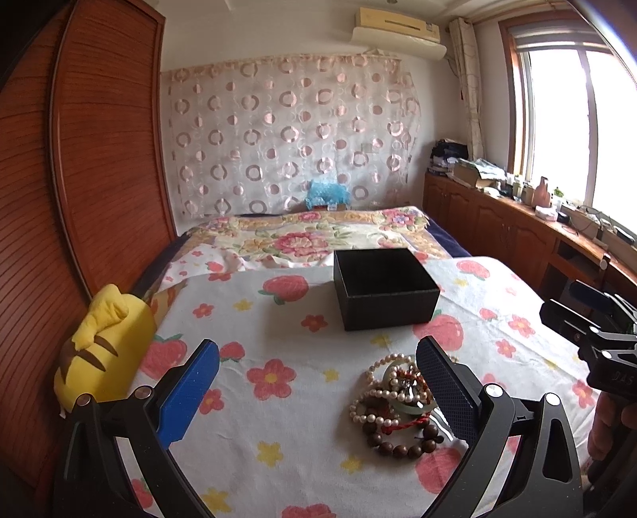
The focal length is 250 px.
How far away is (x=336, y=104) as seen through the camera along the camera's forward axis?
1.76m

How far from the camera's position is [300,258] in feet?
3.55

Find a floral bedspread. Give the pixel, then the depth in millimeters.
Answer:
(315, 235), 1309 millimeters

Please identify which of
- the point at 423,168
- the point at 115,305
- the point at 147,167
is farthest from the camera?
the point at 423,168

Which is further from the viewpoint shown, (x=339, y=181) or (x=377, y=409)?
(x=339, y=181)

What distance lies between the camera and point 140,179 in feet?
2.83

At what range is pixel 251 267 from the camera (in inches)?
39.81

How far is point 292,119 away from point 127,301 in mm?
1908

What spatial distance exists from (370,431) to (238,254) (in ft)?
3.47

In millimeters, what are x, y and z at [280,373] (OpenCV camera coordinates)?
(-43, 117, 260)

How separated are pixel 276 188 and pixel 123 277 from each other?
1591 millimetres

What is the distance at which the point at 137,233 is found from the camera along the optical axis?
0.87 metres

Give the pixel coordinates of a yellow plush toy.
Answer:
[104, 351]

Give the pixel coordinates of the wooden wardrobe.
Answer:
(80, 199)

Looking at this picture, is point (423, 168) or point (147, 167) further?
point (423, 168)

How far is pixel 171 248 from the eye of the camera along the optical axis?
1087 millimetres

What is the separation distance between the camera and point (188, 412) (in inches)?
2.82

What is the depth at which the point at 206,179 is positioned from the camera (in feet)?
6.39

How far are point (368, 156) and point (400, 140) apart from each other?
0.35m

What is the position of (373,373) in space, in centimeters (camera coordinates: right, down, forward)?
(6.2, 11.6, 25.6)
